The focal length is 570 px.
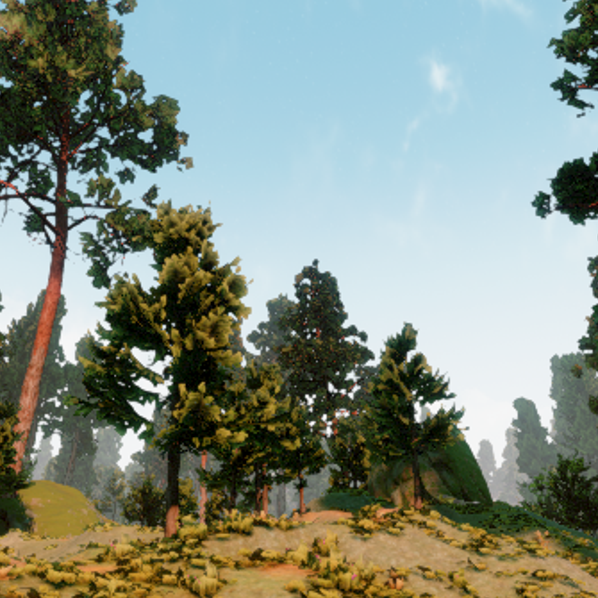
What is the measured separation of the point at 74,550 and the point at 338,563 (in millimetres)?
21762

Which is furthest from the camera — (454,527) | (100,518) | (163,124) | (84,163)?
(84,163)

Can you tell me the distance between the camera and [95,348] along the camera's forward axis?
15.9 m

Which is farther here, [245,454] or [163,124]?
[163,124]

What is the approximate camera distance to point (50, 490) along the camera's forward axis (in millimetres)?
41958

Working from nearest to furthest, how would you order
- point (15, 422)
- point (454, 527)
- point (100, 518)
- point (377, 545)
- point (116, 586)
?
point (116, 586) → point (377, 545) → point (454, 527) → point (15, 422) → point (100, 518)

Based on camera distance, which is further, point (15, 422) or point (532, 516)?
point (15, 422)

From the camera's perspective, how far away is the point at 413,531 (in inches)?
547

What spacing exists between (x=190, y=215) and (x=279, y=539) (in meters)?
10.4

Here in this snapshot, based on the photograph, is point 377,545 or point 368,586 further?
point 377,545

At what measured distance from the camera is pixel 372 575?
11.0m

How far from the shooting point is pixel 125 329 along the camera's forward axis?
642 inches

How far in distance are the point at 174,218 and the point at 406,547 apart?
1126cm

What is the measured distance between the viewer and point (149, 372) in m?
15.9

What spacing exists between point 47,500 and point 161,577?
121 feet

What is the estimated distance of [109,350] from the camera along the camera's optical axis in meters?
16.1

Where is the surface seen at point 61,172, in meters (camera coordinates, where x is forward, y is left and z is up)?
(50.83, 21.60, 11.21)

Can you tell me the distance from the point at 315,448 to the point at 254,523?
679 cm

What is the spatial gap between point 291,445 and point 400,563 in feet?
17.9

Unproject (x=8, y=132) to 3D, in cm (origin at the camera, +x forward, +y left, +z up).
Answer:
(4911, 2558, 1428)

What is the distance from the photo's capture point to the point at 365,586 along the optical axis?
9296mm

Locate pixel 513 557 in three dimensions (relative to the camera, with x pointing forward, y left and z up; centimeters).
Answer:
(1335, -493, -610)

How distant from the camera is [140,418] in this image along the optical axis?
1594cm
